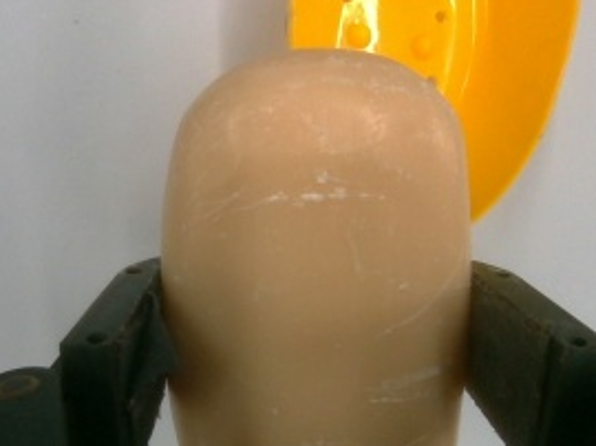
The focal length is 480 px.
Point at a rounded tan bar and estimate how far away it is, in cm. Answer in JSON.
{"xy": [316, 213], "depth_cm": 7.8}
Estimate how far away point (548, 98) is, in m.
0.158
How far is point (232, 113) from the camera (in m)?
0.080
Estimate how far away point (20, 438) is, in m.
0.057
